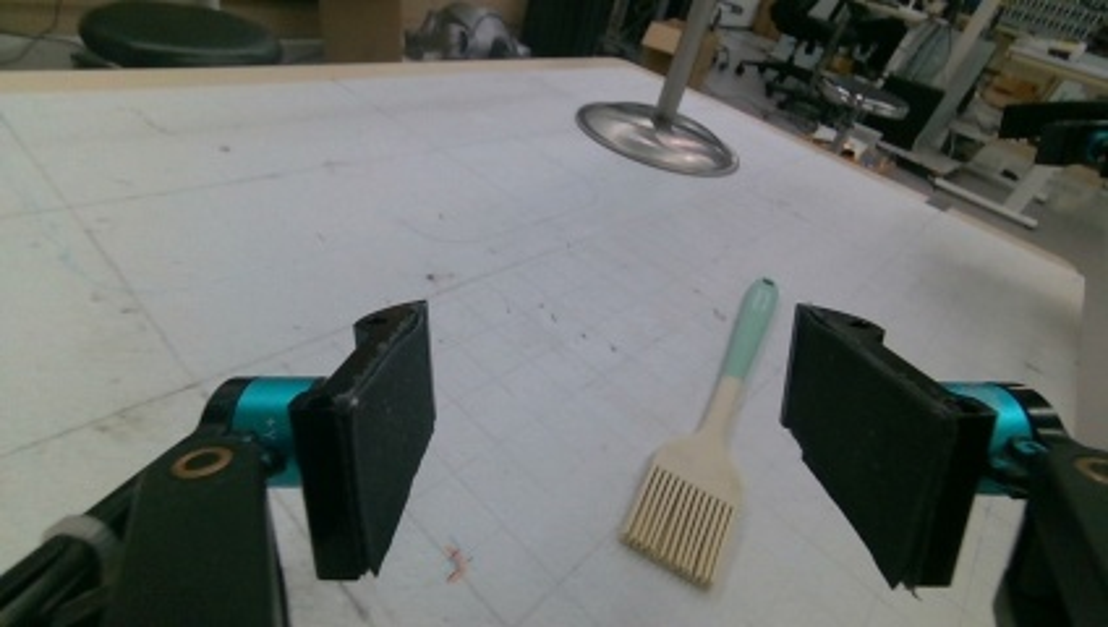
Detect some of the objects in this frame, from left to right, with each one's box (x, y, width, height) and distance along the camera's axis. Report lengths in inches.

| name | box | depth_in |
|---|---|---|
| black round stool | [78, 0, 204, 68] | 37.2 |
| round metal stand base | [578, 102, 162, 76] | 18.9 |
| cardboard box | [640, 21, 79, 68] | 108.7 |
| black round stool | [821, 73, 88, 81] | 77.3 |

